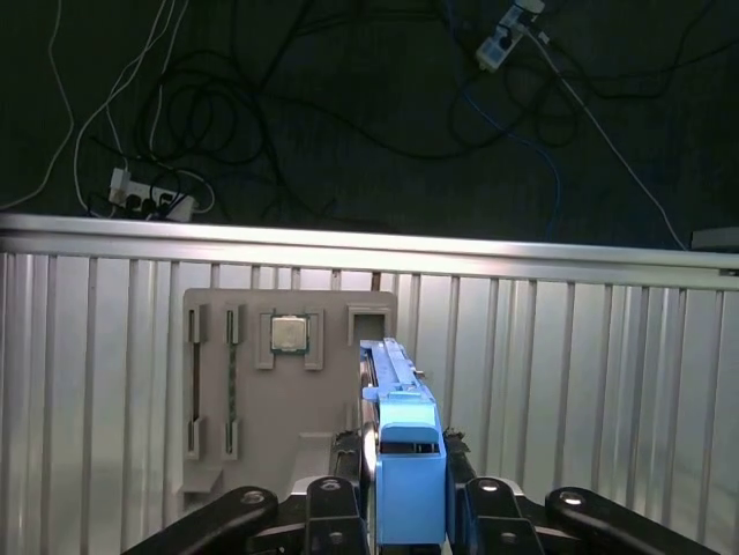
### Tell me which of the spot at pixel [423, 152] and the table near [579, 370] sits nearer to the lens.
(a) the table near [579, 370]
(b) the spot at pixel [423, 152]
(a) the table near [579, 370]

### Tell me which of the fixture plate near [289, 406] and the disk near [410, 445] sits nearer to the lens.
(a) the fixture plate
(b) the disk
(b) the disk

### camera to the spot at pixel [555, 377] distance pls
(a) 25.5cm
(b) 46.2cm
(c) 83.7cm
(b) 46.2cm

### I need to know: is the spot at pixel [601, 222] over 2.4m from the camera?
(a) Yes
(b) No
(b) No

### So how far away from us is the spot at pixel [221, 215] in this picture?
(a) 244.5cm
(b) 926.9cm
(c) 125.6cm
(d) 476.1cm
(c) 125.6cm

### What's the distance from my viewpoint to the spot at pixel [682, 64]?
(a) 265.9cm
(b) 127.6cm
(b) 127.6cm

